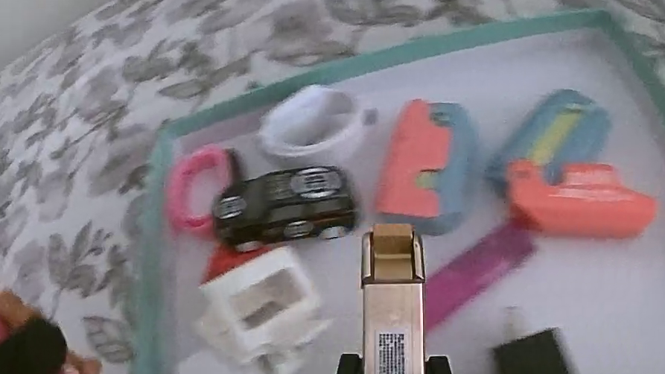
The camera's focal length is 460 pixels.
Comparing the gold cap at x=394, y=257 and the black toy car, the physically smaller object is the gold cap.
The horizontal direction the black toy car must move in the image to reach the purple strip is right.
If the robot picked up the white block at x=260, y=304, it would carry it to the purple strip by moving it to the right in the frame.
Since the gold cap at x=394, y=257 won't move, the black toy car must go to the right in the image to meet it.
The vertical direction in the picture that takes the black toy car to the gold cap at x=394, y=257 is down.
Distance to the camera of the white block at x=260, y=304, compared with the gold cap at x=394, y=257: farther.
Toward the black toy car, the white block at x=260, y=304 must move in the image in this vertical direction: up.
